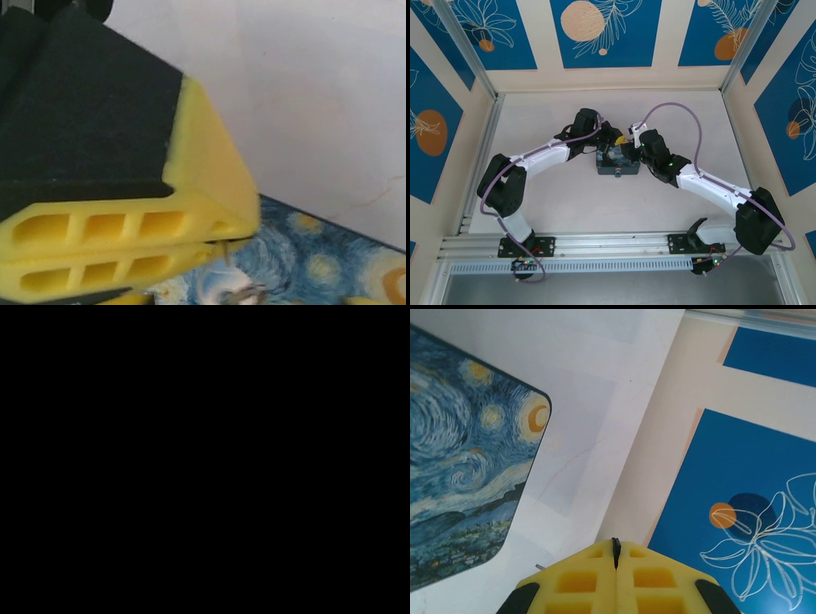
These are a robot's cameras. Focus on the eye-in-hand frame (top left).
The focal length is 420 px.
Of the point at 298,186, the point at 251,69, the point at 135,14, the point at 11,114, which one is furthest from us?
the point at 135,14

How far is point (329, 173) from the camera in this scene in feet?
1.009

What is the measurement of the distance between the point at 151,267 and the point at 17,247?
0.033 m

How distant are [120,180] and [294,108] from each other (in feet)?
0.952

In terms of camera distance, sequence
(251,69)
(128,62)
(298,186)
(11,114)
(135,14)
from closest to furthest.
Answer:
(11,114)
(128,62)
(298,186)
(251,69)
(135,14)

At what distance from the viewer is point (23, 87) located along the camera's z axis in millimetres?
83

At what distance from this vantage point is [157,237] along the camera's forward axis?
0.094 m

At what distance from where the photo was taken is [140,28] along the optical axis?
17.62 inches

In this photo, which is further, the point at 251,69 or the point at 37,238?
the point at 251,69

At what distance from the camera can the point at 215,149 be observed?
9.9cm

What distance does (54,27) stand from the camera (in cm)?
9.8

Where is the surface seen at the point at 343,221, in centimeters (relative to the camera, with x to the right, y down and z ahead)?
(9.8, 4.8, 28.5)

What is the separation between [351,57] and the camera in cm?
37.0

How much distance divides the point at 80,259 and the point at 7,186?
2.7 centimetres

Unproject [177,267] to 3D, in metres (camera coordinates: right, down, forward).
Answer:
(-0.006, 0.029, 0.106)

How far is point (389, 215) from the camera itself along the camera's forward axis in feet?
0.921

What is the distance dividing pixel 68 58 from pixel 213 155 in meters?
0.037

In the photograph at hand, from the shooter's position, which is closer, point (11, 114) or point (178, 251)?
point (11, 114)

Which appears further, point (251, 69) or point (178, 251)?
point (251, 69)

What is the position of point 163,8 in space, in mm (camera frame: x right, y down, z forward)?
(-41, -153, 460)

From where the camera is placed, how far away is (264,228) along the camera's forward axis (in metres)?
0.213

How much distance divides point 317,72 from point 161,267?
30.1cm

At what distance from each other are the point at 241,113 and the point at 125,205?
0.282 m
